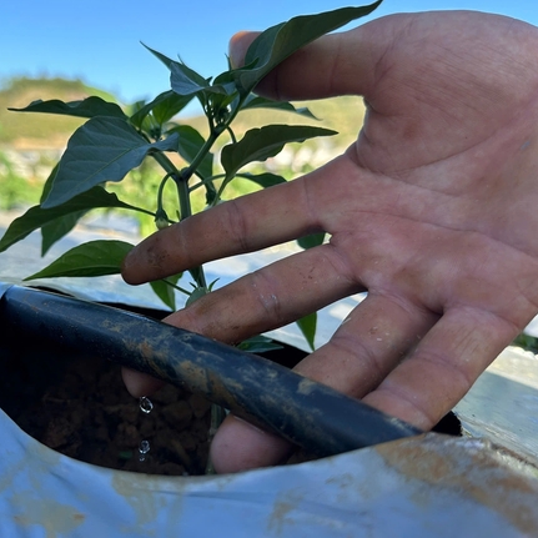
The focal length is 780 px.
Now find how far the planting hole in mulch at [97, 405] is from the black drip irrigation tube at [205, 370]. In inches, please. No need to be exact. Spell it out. Three inches.
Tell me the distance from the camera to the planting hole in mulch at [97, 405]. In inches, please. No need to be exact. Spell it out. Eleven inches.
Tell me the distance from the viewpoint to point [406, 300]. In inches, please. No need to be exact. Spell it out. Nine inches.
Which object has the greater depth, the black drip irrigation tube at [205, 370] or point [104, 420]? Point [104, 420].
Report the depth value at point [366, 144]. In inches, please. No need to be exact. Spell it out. Ten inches.
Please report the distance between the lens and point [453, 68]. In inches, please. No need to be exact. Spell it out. Ten inches.
